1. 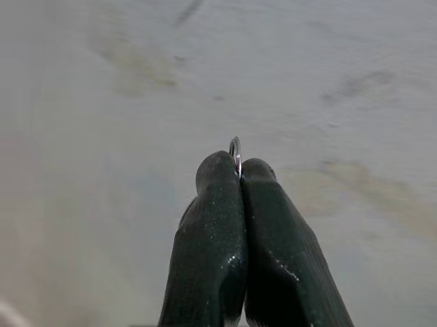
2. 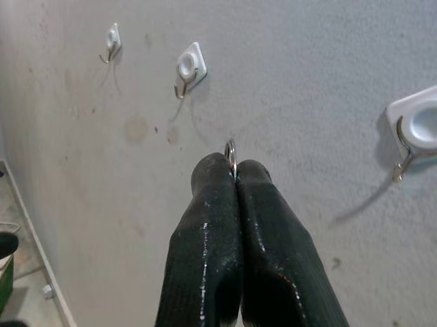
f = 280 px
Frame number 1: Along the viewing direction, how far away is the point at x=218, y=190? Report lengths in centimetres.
7.0 cm
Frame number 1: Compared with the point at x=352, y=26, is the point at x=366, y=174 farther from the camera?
yep
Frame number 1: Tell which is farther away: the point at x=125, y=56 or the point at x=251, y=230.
the point at x=125, y=56
